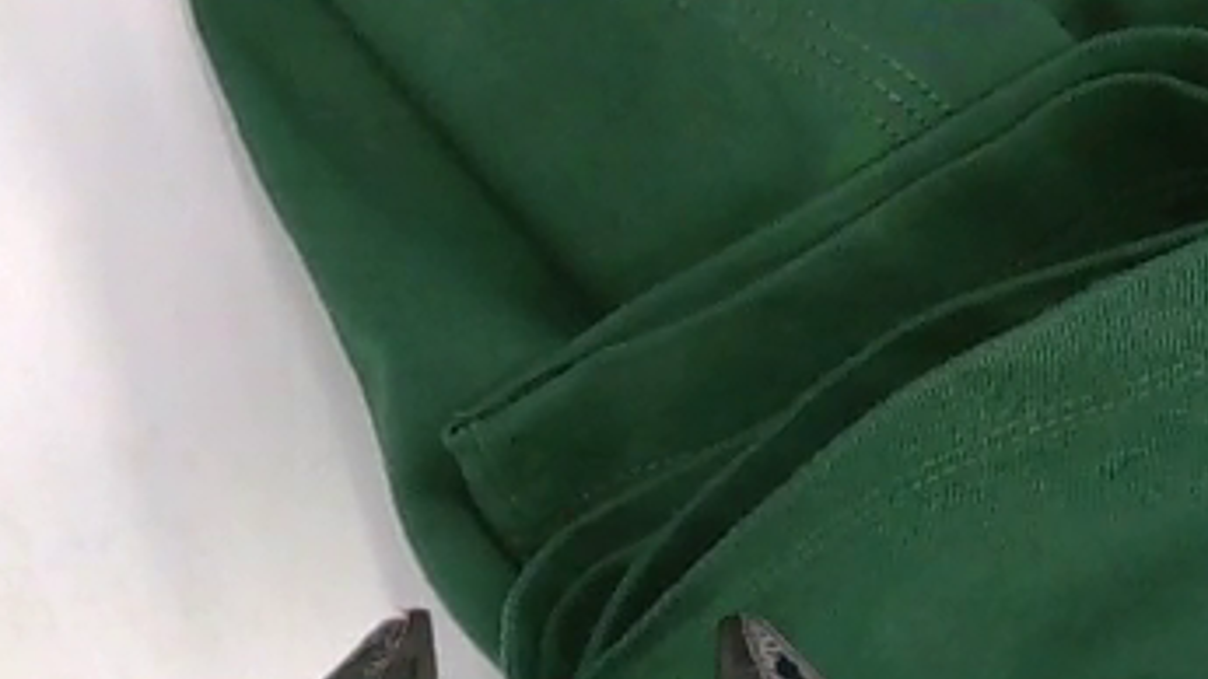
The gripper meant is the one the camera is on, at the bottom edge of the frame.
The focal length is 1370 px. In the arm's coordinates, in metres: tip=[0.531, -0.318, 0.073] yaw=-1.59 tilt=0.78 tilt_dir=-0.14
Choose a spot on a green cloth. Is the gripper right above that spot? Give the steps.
Green cloth: at (919, 138)
Where the gripper would land: (547, 607)
Error right in the picture ≈ 0.046 m
Error up in the picture ≈ 0.059 m
Picture right, in the arm's axes = (cos(yaw), sin(yaw)) = (cos(-1.59), sin(-1.59)) = (-0.019, -1.000)
Picture up, in the arm's axes = (-sin(yaw), cos(yaw)) = (1.000, -0.019)
Move = error right × picture right + error up × picture up = 0.046 × (-0.019, -1.000) + 0.059 × (1.000, -0.019) = (0.058, -0.047) m
New position = tip + move = (0.531, -0.318) + (0.058, -0.047) = (0.589, -0.365) m
Length of the move = √(0.058² + (-0.047)²) = 0.075 m
Lined up (within 0.02 m)? 0.075 ≥ 0.02, so no
